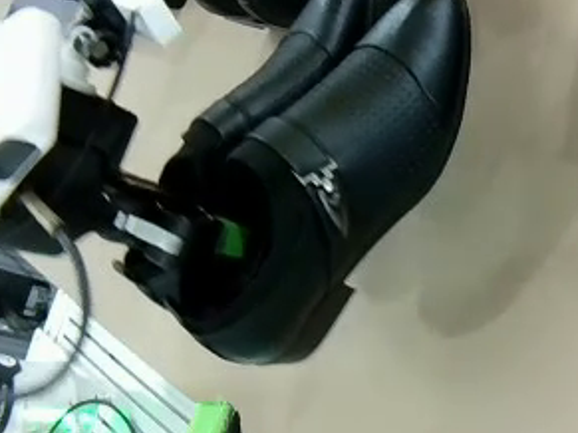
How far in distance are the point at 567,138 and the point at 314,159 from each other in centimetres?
23.8

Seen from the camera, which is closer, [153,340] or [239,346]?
[239,346]

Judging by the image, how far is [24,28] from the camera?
29.3 cm

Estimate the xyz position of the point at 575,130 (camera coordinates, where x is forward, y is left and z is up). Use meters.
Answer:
(0.526, -0.221, 0.069)

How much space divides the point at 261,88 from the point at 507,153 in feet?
0.71

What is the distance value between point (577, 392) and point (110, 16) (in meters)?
0.39

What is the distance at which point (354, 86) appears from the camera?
42.5 centimetres

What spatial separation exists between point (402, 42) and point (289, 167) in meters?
0.11

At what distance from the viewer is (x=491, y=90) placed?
1.922 feet

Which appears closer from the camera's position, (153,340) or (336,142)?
(336,142)

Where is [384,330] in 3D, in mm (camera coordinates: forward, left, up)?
(588, -78, -95)

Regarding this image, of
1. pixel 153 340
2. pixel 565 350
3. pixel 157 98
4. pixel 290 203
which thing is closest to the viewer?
pixel 290 203

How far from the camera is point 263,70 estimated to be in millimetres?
476

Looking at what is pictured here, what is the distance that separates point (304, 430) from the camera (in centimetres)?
61.1

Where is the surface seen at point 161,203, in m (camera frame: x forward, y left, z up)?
(0.388, 0.070, 0.007)

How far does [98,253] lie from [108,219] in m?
0.54

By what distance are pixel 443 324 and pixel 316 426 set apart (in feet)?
0.48

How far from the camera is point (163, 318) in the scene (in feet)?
2.53

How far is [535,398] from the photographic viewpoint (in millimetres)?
488

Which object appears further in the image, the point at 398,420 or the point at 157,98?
the point at 157,98

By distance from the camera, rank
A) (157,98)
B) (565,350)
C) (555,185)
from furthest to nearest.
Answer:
(157,98), (555,185), (565,350)

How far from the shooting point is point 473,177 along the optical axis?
573 millimetres

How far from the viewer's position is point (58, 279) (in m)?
0.93
